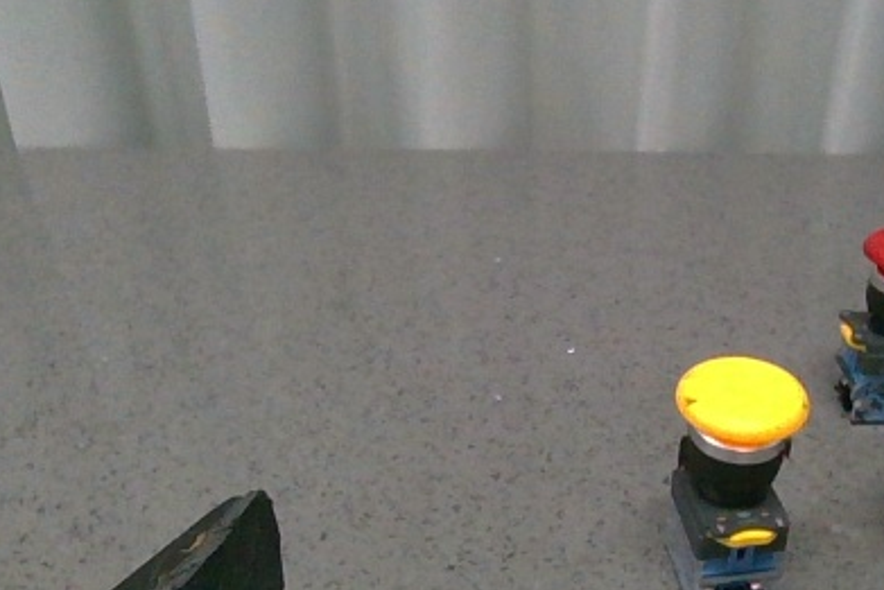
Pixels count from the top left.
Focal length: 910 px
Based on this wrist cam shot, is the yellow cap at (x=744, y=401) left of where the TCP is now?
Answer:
No
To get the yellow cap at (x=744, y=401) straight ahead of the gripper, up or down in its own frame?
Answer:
It's down in the gripper's frame.
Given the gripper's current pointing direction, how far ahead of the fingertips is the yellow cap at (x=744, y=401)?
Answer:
14.1 centimeters or so.
